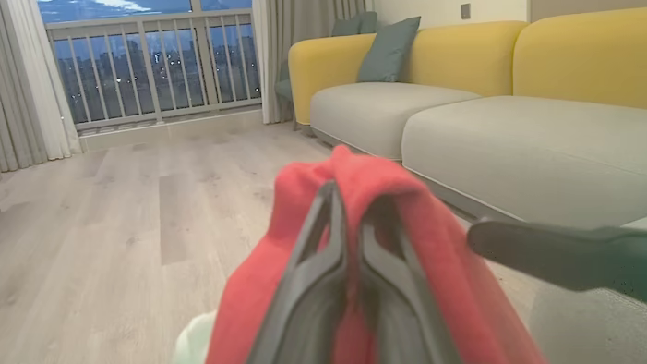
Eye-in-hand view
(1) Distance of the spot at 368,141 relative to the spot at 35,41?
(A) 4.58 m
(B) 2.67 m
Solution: (B)
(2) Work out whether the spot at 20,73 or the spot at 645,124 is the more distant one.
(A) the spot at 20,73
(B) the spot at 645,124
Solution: (A)
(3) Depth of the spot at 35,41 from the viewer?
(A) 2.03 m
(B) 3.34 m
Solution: (B)
